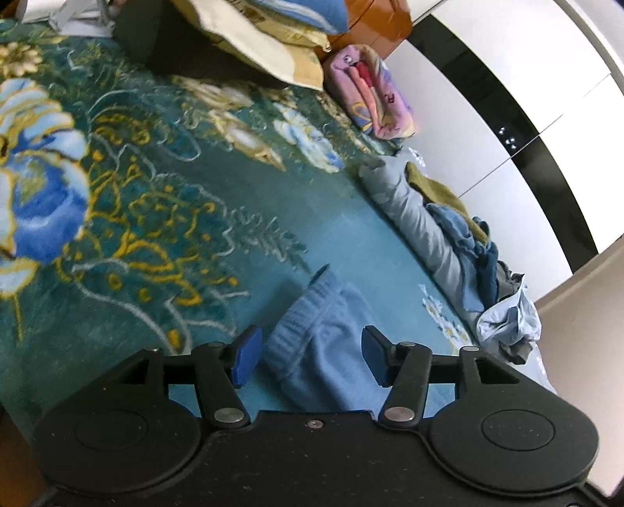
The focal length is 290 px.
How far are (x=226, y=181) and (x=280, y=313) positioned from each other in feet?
0.491

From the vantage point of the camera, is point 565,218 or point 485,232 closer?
point 485,232

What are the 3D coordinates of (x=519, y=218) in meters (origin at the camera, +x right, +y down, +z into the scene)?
(1.387, -0.283, 1.630)

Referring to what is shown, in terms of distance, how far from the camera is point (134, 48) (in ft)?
0.828

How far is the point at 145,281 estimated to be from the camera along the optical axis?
158 mm

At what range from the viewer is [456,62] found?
55.35 inches

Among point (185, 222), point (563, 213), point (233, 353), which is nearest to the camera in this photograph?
point (233, 353)

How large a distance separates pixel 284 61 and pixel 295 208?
297 millimetres

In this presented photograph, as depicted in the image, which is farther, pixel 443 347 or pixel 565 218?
pixel 565 218

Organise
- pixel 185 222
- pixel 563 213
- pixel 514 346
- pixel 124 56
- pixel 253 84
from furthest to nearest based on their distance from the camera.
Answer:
1. pixel 563 213
2. pixel 514 346
3. pixel 253 84
4. pixel 124 56
5. pixel 185 222

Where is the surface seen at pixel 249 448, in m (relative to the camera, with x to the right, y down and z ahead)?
(-0.014, 0.038, 0.049)

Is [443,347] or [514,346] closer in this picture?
[443,347]

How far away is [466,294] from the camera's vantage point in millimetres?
580

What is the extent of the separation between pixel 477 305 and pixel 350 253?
39.6 centimetres

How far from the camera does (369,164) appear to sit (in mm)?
597

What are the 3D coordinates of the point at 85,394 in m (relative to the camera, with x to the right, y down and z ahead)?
(-0.062, 0.036, 0.053)

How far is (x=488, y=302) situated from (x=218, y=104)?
0.680 metres

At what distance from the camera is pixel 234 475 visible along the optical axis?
1.62 inches

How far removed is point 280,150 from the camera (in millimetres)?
432

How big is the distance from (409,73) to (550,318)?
10.628 feet

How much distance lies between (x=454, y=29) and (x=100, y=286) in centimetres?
219.2

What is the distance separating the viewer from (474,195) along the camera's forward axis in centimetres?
170.7

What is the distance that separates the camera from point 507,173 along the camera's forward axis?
1.560 m
